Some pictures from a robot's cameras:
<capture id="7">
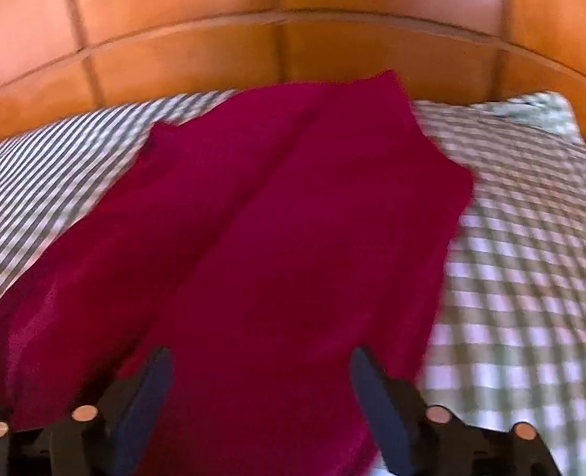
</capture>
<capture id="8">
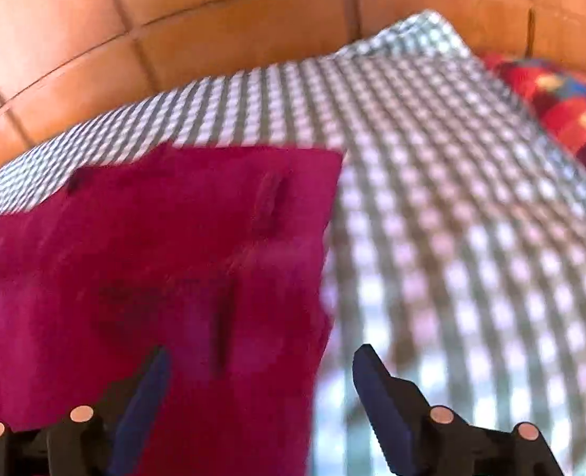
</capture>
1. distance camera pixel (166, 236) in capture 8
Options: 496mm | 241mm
241mm
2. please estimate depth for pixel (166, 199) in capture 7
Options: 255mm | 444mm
255mm
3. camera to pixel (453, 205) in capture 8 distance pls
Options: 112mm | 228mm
228mm
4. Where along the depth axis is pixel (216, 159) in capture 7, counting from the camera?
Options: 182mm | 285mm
285mm
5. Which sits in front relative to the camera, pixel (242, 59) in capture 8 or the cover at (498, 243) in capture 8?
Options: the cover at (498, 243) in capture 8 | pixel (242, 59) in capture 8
the cover at (498, 243) in capture 8
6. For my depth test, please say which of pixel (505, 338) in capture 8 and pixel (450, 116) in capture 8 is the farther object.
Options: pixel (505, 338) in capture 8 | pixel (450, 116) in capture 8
pixel (450, 116) in capture 8
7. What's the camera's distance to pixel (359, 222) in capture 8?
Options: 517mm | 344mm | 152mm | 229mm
229mm
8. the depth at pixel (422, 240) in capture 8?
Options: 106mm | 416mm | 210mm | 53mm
210mm
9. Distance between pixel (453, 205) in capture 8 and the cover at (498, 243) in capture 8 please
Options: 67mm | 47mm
47mm
